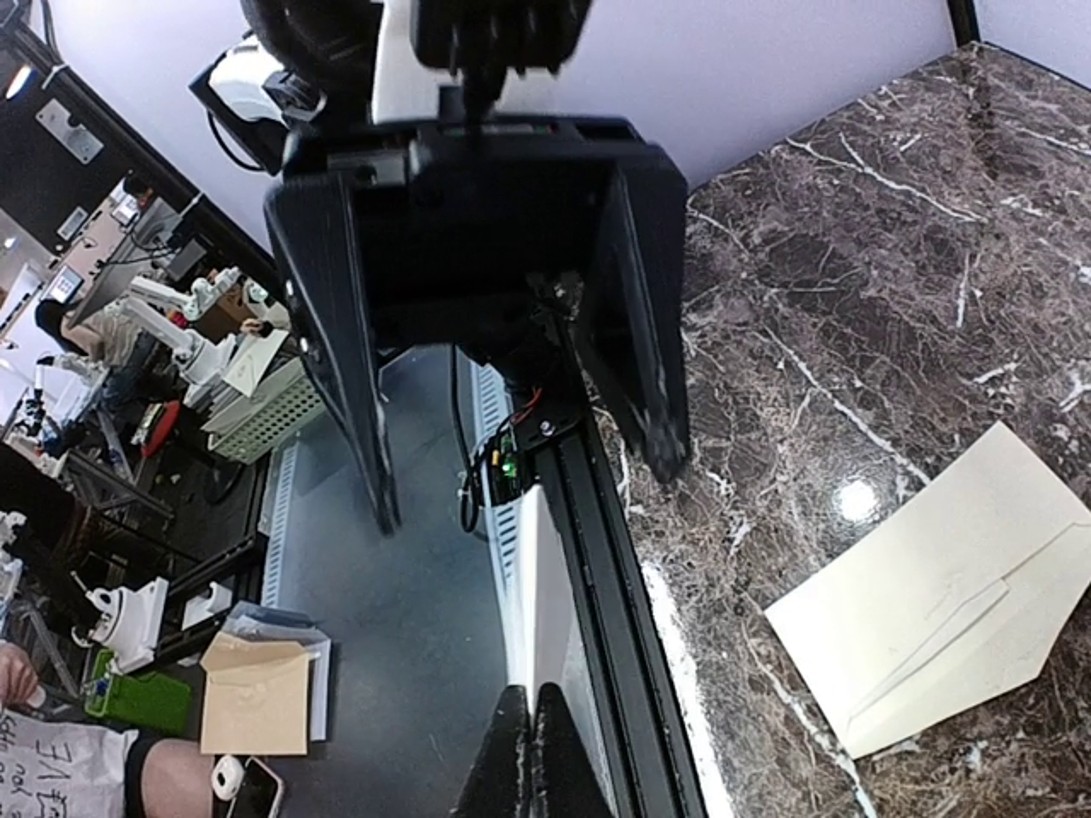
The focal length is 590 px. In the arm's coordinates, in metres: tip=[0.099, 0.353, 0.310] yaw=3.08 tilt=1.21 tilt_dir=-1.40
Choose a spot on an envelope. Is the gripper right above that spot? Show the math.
Envelope: at (945, 609)
Spot straight below the gripper: (786, 767)
Offset right in the picture ≈ 0.119 m
Offset up in the picture ≈ 0.069 m
Picture right, in the arm's axes = (cos(yaw), sin(yaw)) = (cos(3.08), sin(3.08)) = (-0.998, 0.062)
Picture up, in the arm's axes = (-sin(yaw), cos(yaw)) = (-0.062, -0.998)
Move = offset right · picture right + offset up · picture up = 0.119 · (-0.998, 0.062) + 0.069 · (-0.062, -0.998) = (-0.123, -0.061) m
New position = tip + move = (0.099, 0.353) + (-0.123, -0.061) = (-0.024, 0.292) m
Length of the move = √((-0.123)² + (-0.061)²) = 0.137 m
Lined up (within 0.02 m)? 0.137 ≥ 0.02, so no
